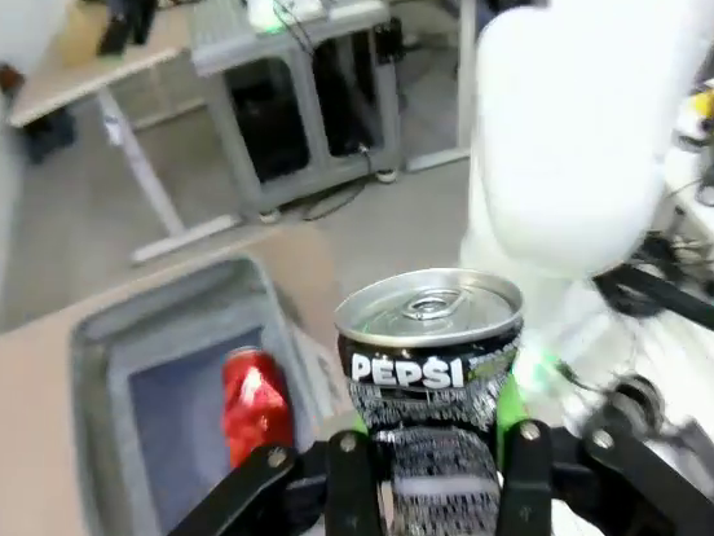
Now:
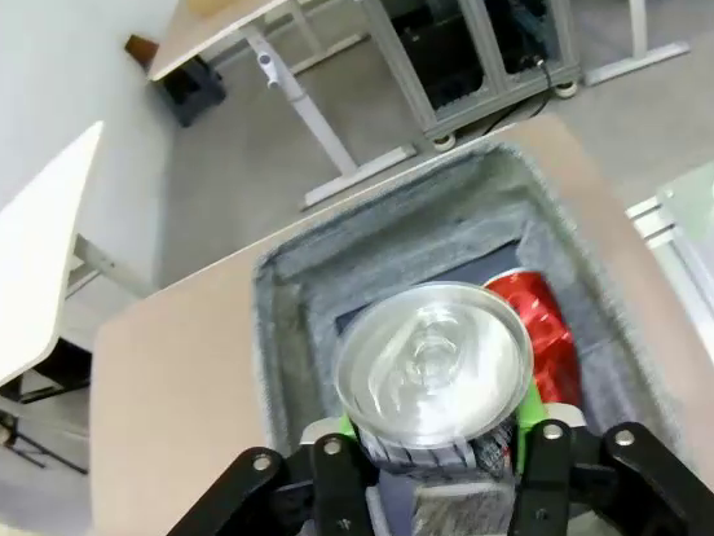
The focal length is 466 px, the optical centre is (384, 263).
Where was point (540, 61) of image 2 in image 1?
[363, 148]
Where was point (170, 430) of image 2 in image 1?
[5, 454]
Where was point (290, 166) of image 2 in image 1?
[124, 221]
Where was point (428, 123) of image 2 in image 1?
[255, 196]
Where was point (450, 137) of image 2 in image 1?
[275, 211]
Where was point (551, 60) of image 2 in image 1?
[375, 147]
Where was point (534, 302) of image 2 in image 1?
[257, 377]
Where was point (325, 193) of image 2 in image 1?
[154, 252]
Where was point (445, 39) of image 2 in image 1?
[278, 119]
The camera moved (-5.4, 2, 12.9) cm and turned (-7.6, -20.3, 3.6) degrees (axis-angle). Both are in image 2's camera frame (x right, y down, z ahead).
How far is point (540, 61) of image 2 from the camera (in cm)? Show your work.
Match in image 1: (363, 148)
Lens distortion: too large to triangulate
Depth by eye ~ 147.2 cm
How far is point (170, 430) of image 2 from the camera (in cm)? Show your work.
Match in image 1: (5, 454)
Lens distortion: too large to triangulate
Depth by eye ~ 40.5 cm
